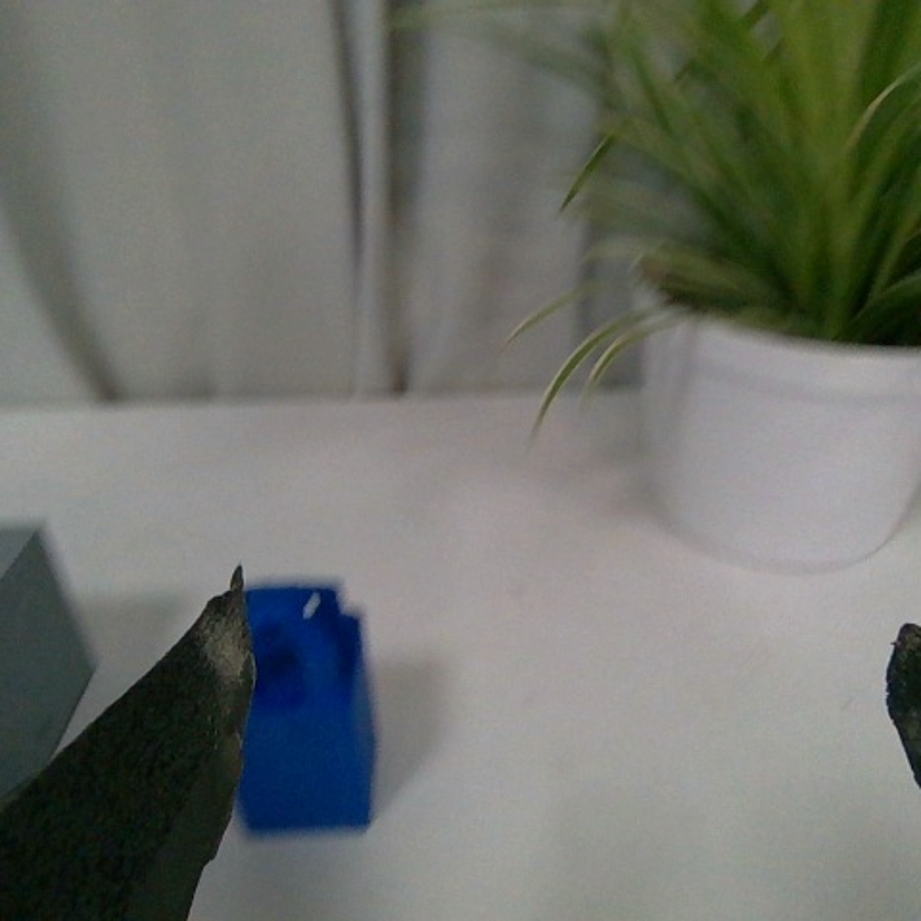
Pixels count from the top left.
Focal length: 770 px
To aim straight at the green plant at 839,171, how far up or down in the tool frame should the gripper travel? Roughly is fine.
0.02 metres up
Please find the distance between the round white pot at 766,442 and the gripper's fingertips. Roughly is fine.
0.29 metres
find the forward offset of the green plant at 839,171 from the fingertips along the approach axis
Roughly is fine.
0.26 metres
Measure the sideways offset of the green plant at 839,171 from the jaws. Roughly is fine.
0.13 metres right
